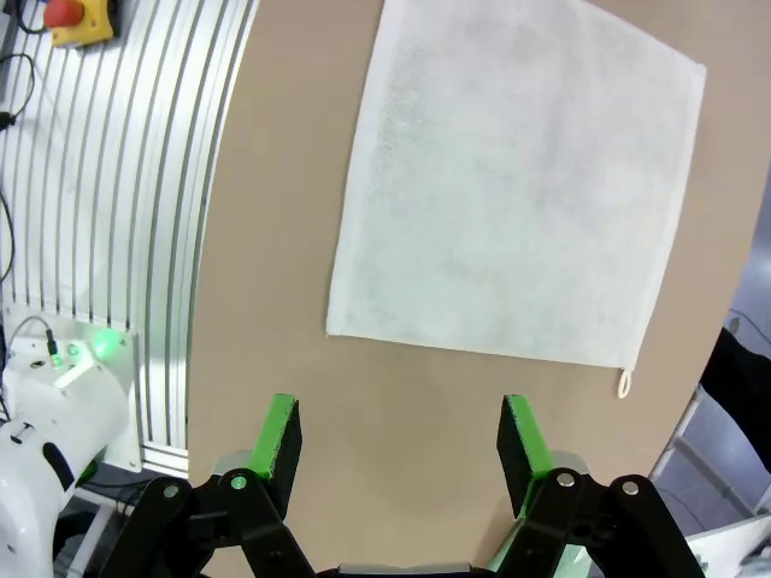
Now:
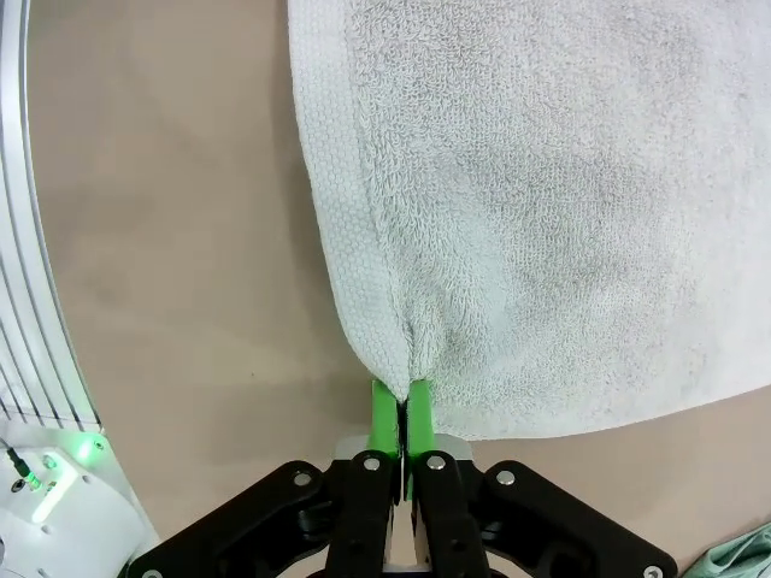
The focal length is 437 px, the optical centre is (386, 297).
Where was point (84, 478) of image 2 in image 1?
[98, 367]
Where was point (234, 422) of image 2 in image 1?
[275, 300]
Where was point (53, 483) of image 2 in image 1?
[73, 365]
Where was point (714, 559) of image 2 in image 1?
hidden
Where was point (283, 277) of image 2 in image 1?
[322, 237]
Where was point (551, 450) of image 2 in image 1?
[420, 353]
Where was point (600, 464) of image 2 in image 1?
[447, 373]
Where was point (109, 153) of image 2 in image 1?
[263, 165]
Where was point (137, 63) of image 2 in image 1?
[288, 134]
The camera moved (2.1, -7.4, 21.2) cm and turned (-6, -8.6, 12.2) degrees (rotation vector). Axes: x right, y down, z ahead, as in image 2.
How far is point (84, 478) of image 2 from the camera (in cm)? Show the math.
In image 1: (98, 367)
Lens distortion: too large to triangulate
Depth ≈ 34.0 cm
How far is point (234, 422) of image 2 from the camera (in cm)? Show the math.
In image 1: (275, 300)
Lens distortion: too large to triangulate
Depth ≈ 16.8 cm
